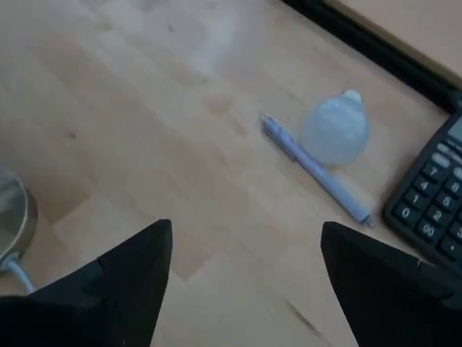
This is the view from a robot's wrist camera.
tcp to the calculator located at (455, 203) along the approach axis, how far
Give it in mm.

Around 158 millimeters

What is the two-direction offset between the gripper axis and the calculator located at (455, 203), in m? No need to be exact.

Right: 0.20 meters, down: 0.07 meters

